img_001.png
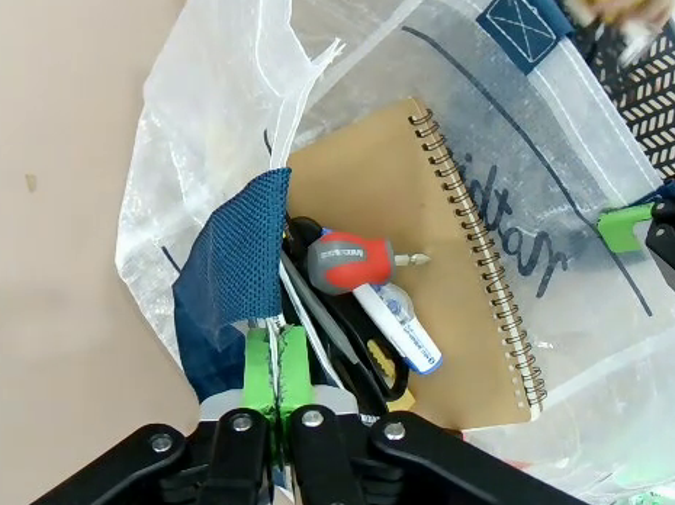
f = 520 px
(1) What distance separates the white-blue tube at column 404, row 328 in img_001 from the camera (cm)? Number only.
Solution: 23.0
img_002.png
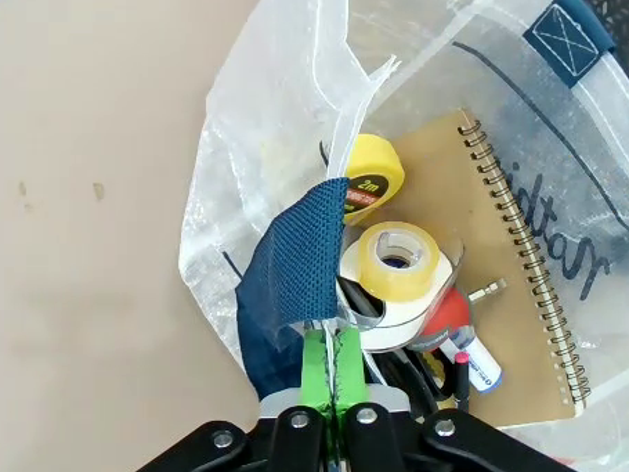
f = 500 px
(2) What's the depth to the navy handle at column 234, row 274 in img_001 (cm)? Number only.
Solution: 13.5
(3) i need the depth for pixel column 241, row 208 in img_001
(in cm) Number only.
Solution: 13.1
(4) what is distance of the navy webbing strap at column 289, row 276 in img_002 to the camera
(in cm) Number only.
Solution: 13.9
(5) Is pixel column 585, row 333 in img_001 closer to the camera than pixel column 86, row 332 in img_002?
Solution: yep
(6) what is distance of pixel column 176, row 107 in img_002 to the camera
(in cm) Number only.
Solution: 35.8
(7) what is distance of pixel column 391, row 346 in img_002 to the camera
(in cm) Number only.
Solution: 19.9
